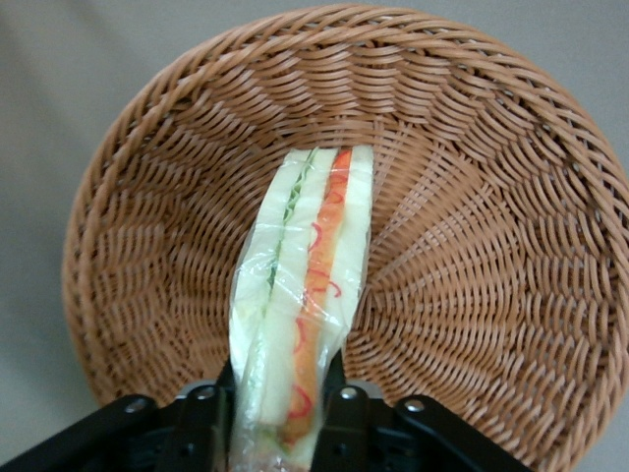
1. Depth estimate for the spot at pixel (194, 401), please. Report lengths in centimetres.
Approx. 11.3 centimetres.
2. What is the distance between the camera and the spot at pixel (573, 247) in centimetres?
Approx. 19.5 centimetres.
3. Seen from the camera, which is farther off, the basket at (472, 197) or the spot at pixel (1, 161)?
The spot at pixel (1, 161).
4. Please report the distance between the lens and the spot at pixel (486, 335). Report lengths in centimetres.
Approx. 23.1 centimetres.
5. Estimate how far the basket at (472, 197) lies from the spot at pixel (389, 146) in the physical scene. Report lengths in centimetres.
Approx. 5.5 centimetres.
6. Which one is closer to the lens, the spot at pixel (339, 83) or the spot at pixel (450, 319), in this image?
The spot at pixel (339, 83).
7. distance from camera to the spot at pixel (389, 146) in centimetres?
Approx. 21.2 centimetres.
